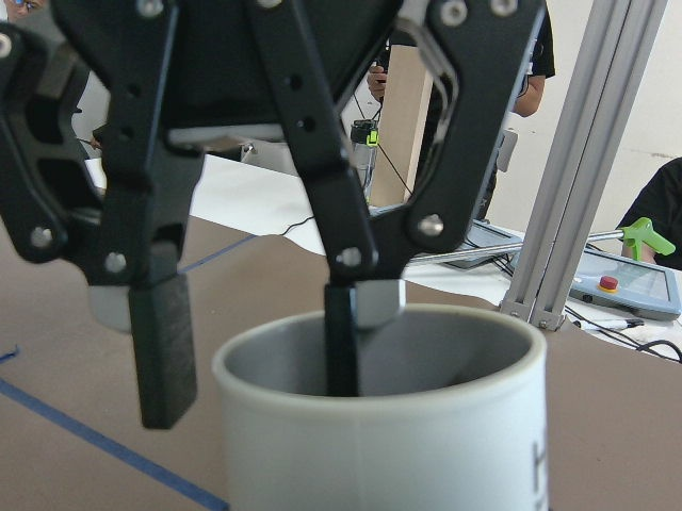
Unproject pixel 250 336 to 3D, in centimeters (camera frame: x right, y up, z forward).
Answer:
(-2.6, -2.4, 14.3)

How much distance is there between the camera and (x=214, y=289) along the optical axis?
57.6 centimetres

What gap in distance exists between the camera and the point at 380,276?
12.0cm

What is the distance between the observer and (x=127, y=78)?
115 mm

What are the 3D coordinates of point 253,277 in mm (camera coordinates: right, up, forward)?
(-111, -29, 614)

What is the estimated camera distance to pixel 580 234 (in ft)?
1.711

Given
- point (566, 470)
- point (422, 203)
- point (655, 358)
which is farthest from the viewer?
point (655, 358)

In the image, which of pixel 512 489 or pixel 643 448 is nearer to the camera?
pixel 512 489

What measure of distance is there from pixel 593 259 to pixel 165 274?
107.3cm

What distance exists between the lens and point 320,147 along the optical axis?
0.368 ft

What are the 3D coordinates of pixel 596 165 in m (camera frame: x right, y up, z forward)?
(0.255, 0.089, 0.494)

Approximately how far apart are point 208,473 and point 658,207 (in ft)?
4.804

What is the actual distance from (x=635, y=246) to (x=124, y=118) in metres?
1.169

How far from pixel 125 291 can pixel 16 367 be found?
1.197 feet

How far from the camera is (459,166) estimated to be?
0.370 ft

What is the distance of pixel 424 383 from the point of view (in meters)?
0.162

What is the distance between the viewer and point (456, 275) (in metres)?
0.947

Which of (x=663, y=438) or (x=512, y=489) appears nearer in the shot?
(x=512, y=489)

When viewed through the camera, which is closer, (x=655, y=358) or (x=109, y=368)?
(x=109, y=368)

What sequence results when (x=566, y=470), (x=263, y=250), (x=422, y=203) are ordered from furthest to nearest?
(x=263, y=250) → (x=566, y=470) → (x=422, y=203)

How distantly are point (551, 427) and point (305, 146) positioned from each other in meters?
0.404

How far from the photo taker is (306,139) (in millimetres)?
112

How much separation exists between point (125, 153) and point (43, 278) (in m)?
0.519
